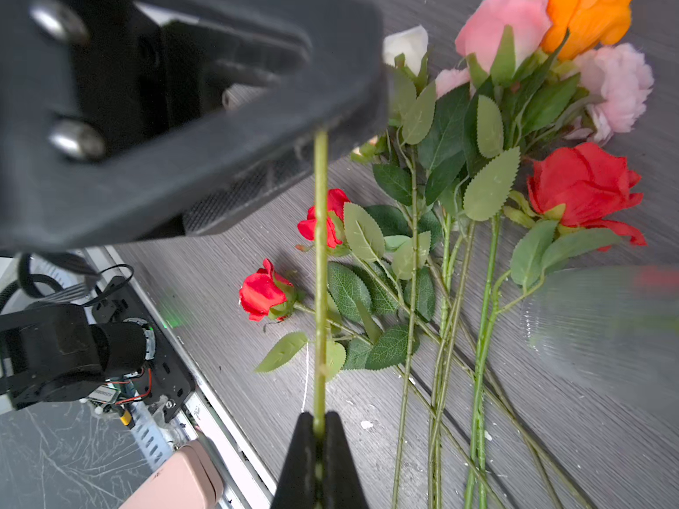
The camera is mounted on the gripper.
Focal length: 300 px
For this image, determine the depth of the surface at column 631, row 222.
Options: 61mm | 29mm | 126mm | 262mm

262mm

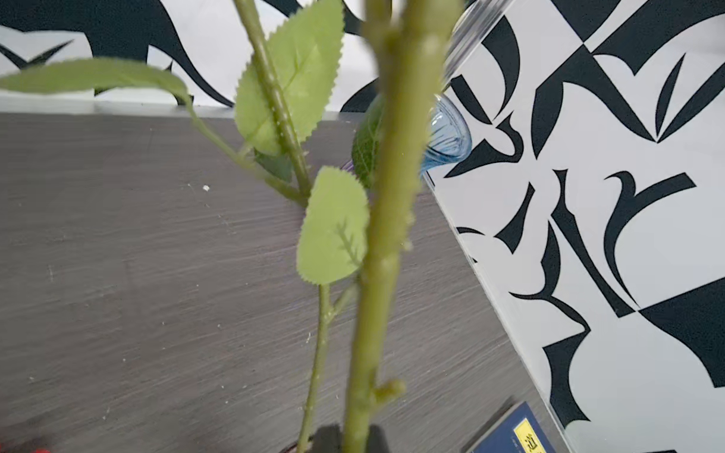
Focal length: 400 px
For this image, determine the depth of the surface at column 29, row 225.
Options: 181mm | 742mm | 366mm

366mm

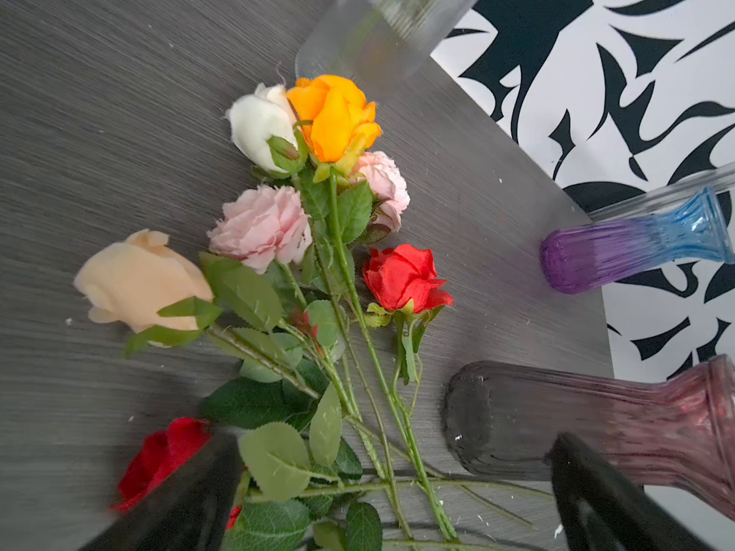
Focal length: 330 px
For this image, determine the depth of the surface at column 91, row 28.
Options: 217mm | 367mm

217mm

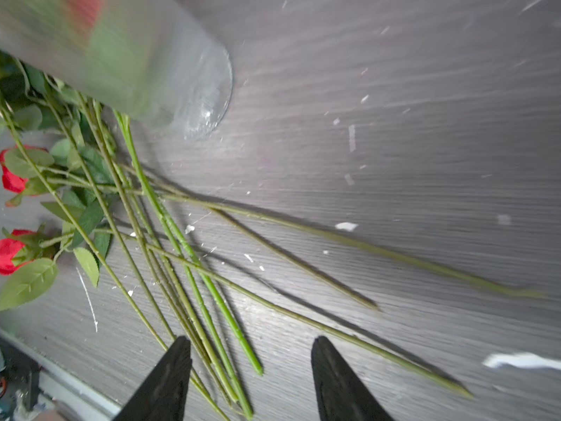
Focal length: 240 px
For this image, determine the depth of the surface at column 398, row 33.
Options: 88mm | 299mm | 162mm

162mm

